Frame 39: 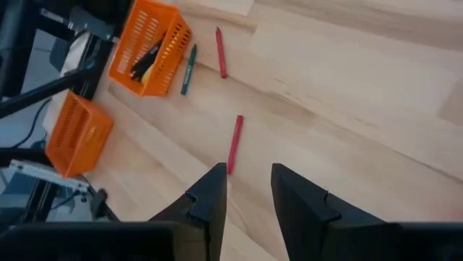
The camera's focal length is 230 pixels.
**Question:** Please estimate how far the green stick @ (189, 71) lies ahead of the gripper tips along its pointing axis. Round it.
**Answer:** 0.31 m

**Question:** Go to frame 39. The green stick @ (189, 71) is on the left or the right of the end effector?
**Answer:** Left

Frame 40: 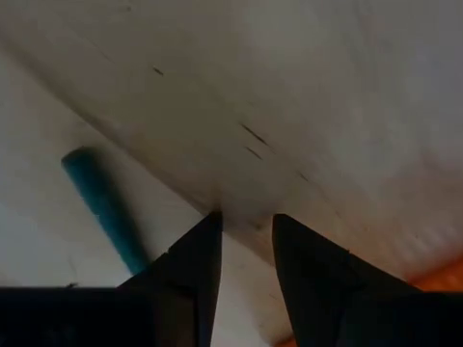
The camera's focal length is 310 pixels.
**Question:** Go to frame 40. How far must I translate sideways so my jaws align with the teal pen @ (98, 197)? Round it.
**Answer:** 0.05 m to the left

